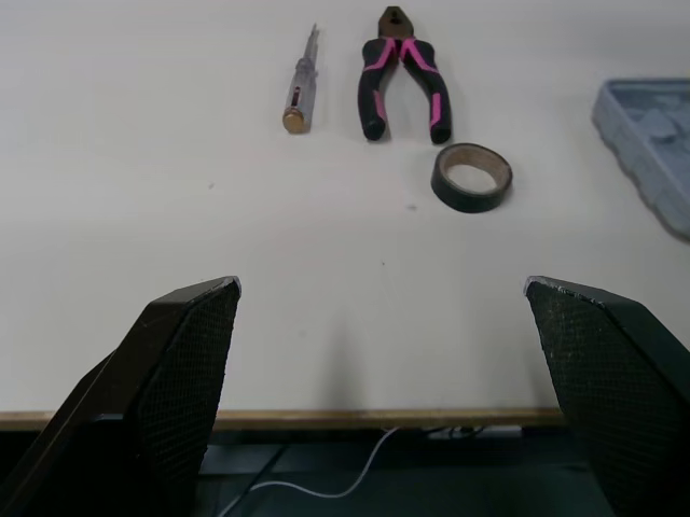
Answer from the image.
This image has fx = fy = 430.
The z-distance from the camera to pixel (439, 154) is 22.8 cm.
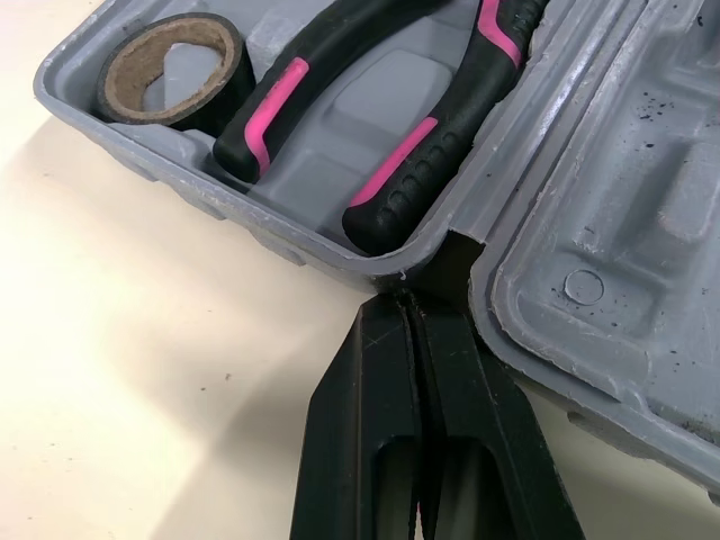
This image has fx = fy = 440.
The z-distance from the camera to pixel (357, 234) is 9.3 cm.
